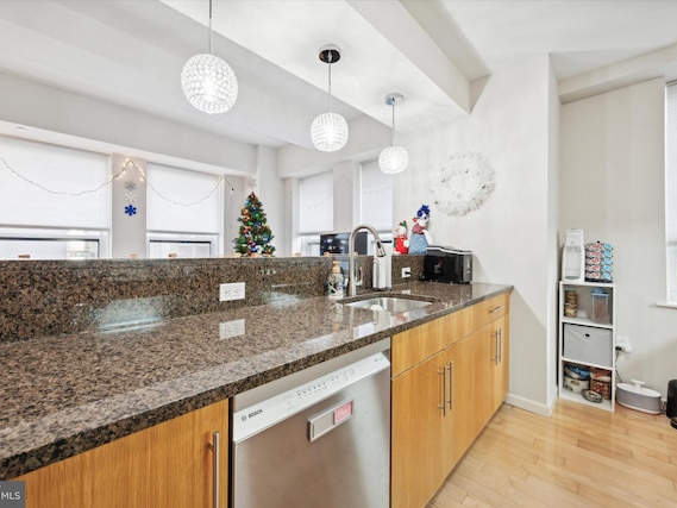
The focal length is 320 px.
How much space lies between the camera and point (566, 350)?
2.48 m

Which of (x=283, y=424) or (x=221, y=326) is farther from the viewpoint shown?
(x=221, y=326)

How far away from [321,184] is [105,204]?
282cm

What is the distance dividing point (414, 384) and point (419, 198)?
1997 millimetres

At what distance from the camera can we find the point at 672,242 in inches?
93.4

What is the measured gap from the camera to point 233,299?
1.34 meters

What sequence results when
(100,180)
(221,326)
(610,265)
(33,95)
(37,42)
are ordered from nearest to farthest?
1. (221,326)
2. (37,42)
3. (610,265)
4. (33,95)
5. (100,180)

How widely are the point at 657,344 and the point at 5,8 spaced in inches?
189

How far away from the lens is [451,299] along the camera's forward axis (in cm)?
173

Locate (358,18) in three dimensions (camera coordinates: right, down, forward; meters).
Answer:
(0.09, -1.13, 1.53)

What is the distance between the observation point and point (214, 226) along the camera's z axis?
4.81 metres

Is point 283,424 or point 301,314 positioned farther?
point 301,314

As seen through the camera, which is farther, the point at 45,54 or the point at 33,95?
the point at 33,95

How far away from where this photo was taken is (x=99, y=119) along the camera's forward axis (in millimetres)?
3432

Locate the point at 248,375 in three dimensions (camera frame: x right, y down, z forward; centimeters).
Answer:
(-20, 26, 67)

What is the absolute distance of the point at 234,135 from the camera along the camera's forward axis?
4.49m

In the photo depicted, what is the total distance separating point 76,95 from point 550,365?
5.10 meters

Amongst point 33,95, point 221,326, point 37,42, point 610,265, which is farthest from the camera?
point 33,95

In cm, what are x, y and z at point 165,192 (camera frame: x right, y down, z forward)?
(-241, -86, 429)

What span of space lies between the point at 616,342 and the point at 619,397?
404 mm

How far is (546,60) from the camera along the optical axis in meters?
2.27

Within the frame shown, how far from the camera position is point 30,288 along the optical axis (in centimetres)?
86

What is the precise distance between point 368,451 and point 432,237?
208cm
